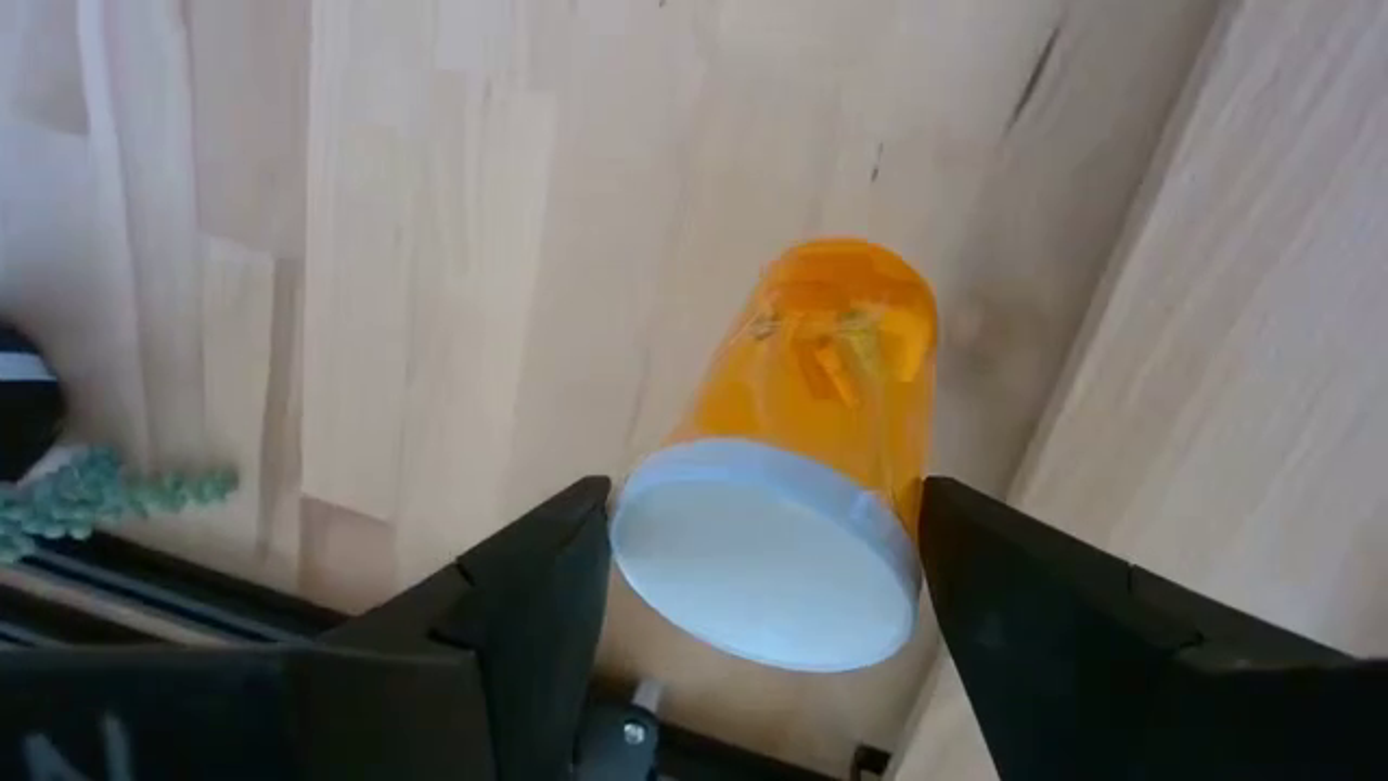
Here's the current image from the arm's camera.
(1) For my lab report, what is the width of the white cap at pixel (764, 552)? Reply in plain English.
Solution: To fit around the white cap at pixel (764, 552), the fingers should spread 1.6 inches.
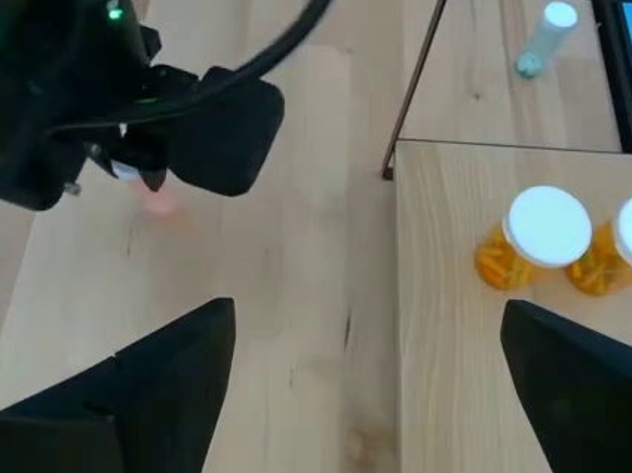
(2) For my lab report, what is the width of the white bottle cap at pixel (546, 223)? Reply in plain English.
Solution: To fit around the white bottle cap at pixel (546, 223), the fingers should spread 1.8 inches.
